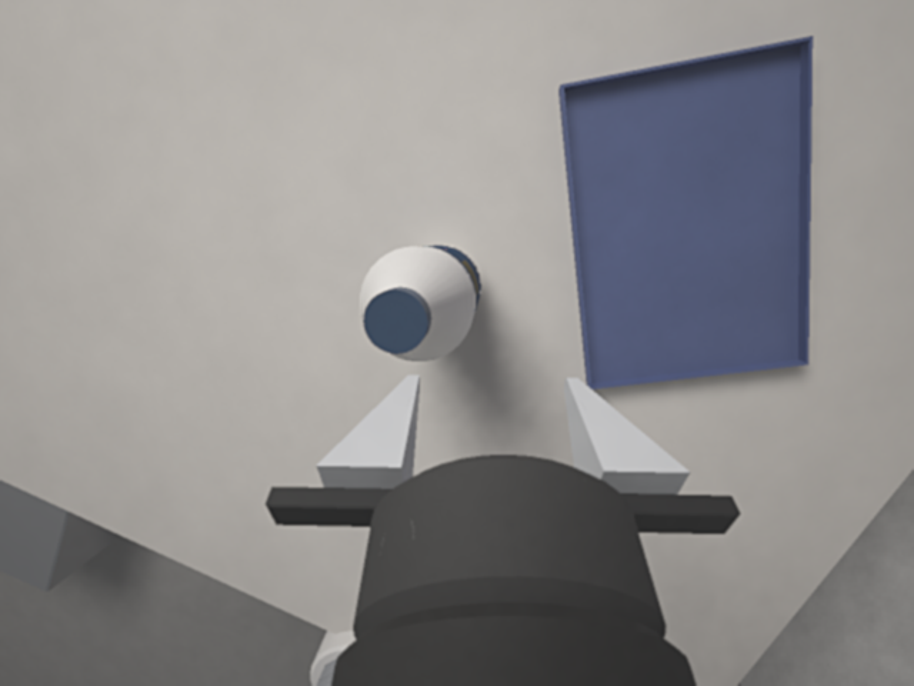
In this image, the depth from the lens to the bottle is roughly 20.2 cm.
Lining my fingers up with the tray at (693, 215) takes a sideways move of 16.7 cm to the right.
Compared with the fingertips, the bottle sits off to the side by 3.5 cm to the left.
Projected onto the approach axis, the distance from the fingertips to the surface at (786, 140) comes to 24.3 cm.
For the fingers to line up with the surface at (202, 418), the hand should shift 26.1 cm to the left.
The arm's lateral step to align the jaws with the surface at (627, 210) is 11.7 cm to the right.
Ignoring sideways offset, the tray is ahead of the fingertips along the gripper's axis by 22.2 cm.
